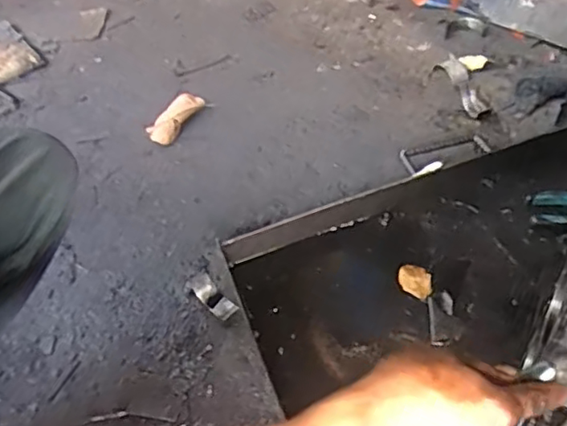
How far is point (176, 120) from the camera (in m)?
1.002
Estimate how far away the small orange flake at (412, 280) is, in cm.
76.3
